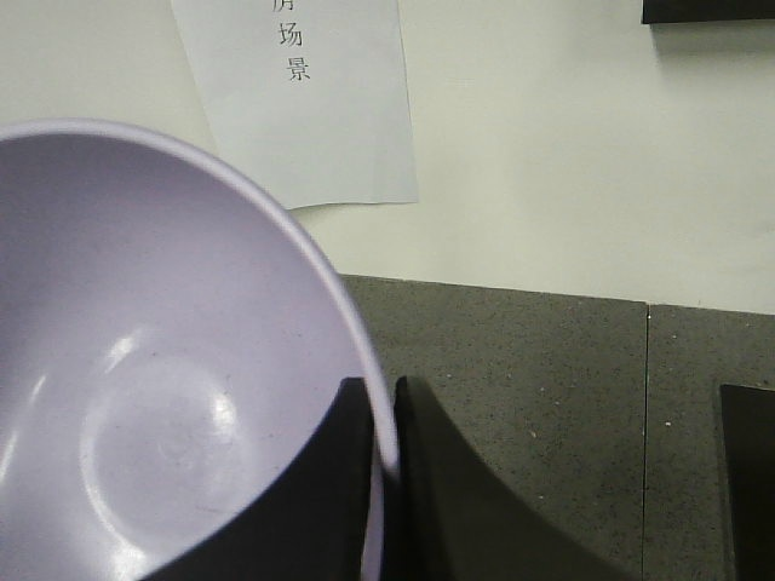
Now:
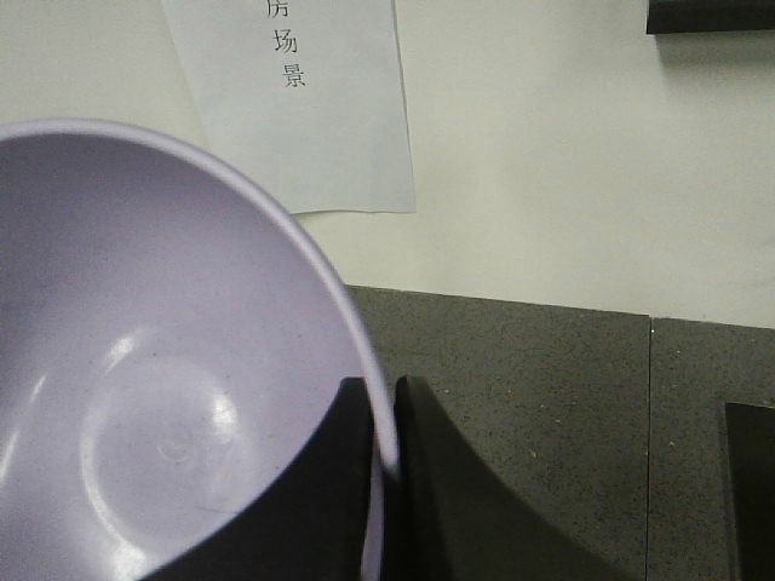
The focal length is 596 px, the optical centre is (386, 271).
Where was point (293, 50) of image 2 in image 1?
[298, 43]
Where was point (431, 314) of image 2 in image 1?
[433, 302]
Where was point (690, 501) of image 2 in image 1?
[686, 478]
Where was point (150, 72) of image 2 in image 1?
[158, 65]
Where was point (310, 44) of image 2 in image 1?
[315, 37]
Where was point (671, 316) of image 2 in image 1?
[667, 303]
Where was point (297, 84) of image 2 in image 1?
[301, 77]
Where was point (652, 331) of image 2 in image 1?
[649, 317]
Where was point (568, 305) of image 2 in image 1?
[567, 293]
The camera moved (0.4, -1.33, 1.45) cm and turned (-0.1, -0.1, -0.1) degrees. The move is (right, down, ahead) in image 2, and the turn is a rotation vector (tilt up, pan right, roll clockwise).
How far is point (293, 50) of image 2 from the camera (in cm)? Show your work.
Same point in image 1: (298, 43)
Lens distortion: small
Without the rotation = (298, 43) rotated by (0.1, 0.1, 0.1) degrees = (299, 42)
Shift in y = 42 − 50 = -8 px, too small to triangulate
Depth ≈ 56.2 cm
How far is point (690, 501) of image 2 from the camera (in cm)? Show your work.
Same point in image 1: (686, 478)
Lens distortion: small
Without the rotation = (686, 478) rotated by (0.1, 0.1, 0.1) degrees = (687, 478)
Shift in y = 478 − 501 = -23 px
Pixels from centre = 478 − 271 = 207 px
Depth = (focal length × move down − pixels from centre × move ahead) ÷ shift = (596 × (-1.33) − 207 × 1.45) ÷ (-23) = (-792.68 − 300.15) ÷ (-23) = -1092.83 ÷ (-23) = 47.5 cm
